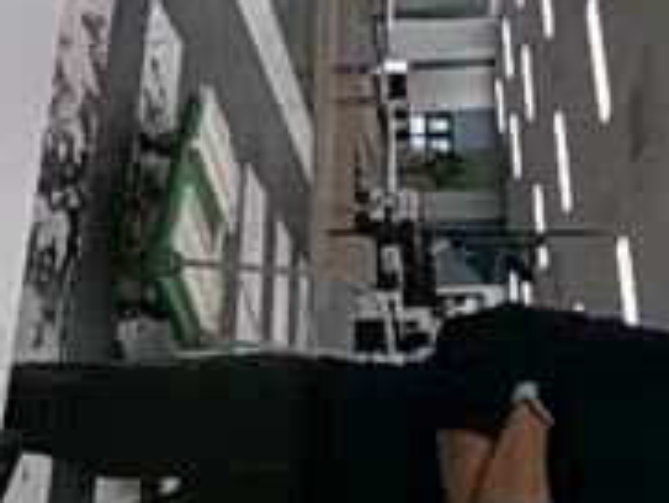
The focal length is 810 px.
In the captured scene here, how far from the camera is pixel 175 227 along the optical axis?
8.970ft

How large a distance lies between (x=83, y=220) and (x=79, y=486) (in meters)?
0.813

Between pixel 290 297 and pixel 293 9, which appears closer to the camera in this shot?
pixel 290 297

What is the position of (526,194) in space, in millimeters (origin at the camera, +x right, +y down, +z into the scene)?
(2205, -673, 9287)

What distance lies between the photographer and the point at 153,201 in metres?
3.155

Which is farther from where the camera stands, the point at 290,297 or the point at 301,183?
the point at 301,183

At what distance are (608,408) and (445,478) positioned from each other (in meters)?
0.221

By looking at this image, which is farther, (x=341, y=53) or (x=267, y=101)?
(x=341, y=53)

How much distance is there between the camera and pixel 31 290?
2171mm

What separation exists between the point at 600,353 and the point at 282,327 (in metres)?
4.668

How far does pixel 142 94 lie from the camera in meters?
3.036

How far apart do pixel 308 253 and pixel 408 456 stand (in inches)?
235.00

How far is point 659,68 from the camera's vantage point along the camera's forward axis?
18.855 feet

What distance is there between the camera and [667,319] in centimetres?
587.2

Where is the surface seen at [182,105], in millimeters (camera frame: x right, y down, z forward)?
(-679, -656, 3538)

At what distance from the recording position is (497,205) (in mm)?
9844

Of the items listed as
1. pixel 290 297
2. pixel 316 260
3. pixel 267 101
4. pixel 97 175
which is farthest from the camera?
pixel 316 260

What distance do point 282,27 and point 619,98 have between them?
3009mm

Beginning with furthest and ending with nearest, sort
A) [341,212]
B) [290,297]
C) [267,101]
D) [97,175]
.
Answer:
[341,212] > [290,297] > [267,101] > [97,175]

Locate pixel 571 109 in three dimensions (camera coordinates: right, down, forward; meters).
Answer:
(2.622, -1.592, 8.887)

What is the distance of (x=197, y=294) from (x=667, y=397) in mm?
2191

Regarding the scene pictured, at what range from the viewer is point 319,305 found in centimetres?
729.2

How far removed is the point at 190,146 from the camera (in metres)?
2.933
